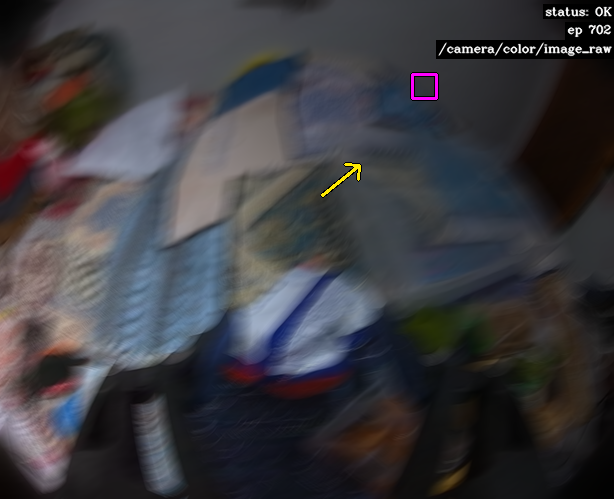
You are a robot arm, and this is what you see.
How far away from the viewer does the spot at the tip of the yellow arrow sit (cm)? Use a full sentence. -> The depth at the spot at the tip of the yellow arrow is 15.5 cm.
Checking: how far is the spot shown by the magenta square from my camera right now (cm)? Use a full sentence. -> Looking through the camera, the spot shown by the magenta square is about 109.6 cm away.
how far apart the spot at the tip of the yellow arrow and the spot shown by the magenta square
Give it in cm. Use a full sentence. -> Going straight from the spot at the tip of the yellow arrow to the spot shown by the magenta square covers 151.5 cm.
